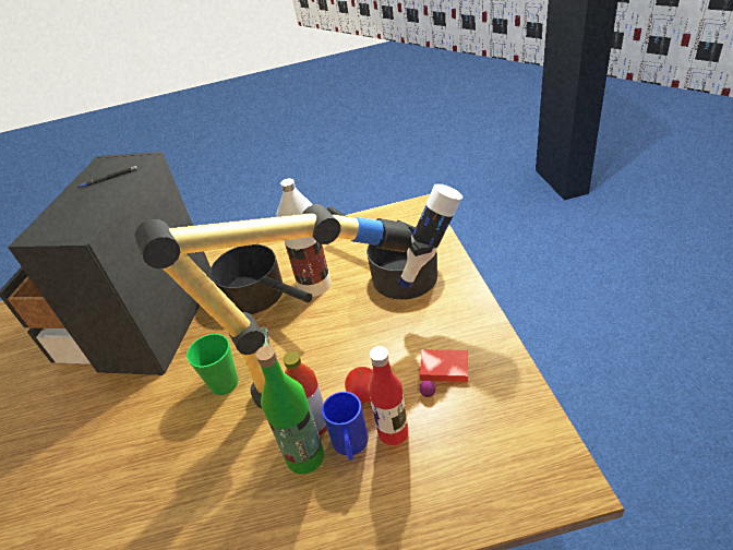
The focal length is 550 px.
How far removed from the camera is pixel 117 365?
4.098 feet

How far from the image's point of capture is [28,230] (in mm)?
1068

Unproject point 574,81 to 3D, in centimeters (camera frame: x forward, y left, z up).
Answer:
(262.7, -97.3, 90.9)

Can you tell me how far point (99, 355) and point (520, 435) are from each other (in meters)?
0.926

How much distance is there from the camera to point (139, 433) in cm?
113.4

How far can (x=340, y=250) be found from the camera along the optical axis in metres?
1.511

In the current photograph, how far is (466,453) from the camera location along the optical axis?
1.010m

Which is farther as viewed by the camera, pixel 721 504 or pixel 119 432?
pixel 721 504

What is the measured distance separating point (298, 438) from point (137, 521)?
347mm

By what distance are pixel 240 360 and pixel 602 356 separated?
1.570 meters

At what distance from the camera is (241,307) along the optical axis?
134.7 centimetres

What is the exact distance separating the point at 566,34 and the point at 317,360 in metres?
2.155

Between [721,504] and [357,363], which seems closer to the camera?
[357,363]

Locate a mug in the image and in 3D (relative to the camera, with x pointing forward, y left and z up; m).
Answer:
[348, 431], at (0.985, 0.034, -0.282)

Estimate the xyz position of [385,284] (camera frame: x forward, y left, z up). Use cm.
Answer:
(131.6, -4.4, -2.3)

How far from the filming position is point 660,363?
7.099 ft

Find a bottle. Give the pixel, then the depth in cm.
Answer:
(303, 249), 128.4 cm

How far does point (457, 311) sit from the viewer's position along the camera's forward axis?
128.0cm

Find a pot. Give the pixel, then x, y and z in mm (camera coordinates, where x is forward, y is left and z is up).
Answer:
(249,271), at (1480, 321, 10)

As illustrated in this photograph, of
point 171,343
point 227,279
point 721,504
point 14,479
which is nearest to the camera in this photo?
point 14,479
